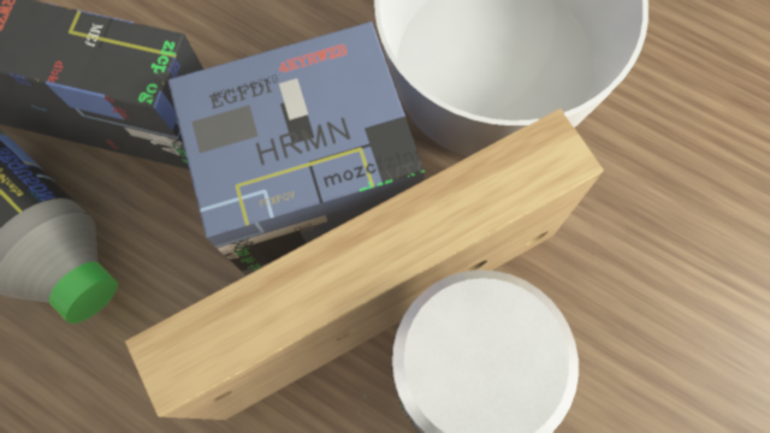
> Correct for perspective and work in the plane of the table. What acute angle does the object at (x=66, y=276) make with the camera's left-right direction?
42°.
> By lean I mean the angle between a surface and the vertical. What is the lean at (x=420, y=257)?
90°.
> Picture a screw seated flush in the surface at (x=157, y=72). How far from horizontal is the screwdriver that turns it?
90°.
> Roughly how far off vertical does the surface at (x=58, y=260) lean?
53°.
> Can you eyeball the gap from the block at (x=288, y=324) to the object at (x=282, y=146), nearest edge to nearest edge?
0.6 cm.
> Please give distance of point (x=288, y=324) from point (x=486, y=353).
7.8 cm.
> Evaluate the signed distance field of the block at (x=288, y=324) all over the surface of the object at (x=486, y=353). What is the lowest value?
0.9 cm.
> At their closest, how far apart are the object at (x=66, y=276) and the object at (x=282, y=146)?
6.3 cm.
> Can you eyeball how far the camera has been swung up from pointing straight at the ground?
17°.
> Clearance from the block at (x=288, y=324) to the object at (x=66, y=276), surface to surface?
5.5 cm.
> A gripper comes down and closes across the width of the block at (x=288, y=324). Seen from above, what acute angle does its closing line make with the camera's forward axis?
29°.
